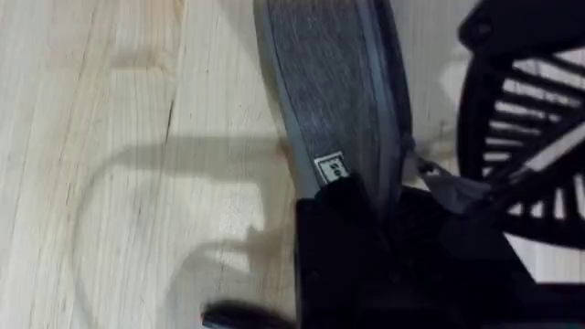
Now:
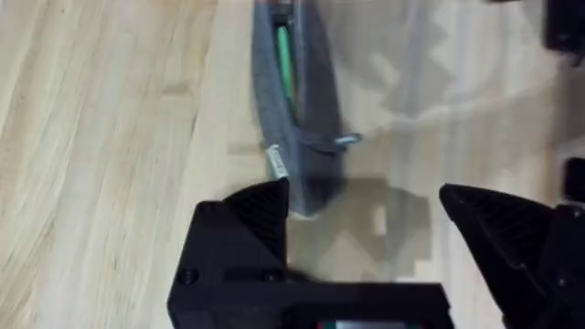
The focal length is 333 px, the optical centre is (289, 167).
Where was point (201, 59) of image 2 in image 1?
[175, 12]
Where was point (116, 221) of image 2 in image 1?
[47, 280]
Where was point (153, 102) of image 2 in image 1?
[97, 81]
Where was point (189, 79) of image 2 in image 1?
[157, 45]
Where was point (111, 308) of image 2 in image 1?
out of view
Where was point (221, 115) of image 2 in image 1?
[214, 102]
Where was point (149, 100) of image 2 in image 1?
[90, 76]
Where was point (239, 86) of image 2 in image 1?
[239, 56]
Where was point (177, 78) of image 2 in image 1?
[137, 41]
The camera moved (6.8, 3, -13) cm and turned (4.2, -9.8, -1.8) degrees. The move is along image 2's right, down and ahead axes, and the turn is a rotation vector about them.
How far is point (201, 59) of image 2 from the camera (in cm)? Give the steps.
Match in image 1: (175, 12)
Lens distortion: small
Without the rotation = (175, 12) rotated by (-4.2, 9.8, 1.8) degrees = (242, 44)
Shift in x = 242 - 201 = 41 px
Pixels from centre = 242 - 289 = -47 px
Depth = (focal length * move right - pixels from centre * move ahead) / shift = (333 * 6.8 - (-47) * (-13)) / 41 = (2264.4 - 611) / 41 = 1653.4 / 41 = 40.3 cm
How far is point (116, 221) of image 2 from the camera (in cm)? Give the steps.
Match in image 1: (47, 280)
Lens distortion: small
Without the rotation = (47, 280) rotated by (-4.2, 9.8, 1.8) degrees = (117, 289)
Shift in y = 289 - 221 = 68 px
Pixels from centre = 289 - 167 = 122 px
Depth = (focal length * move down - pixels from centre * move ahead) / shift = (333 * 3 - 122 * (-13)) / 68 = (999 - (-1586)) / 68 = 2585 / 68 = 38.0 cm
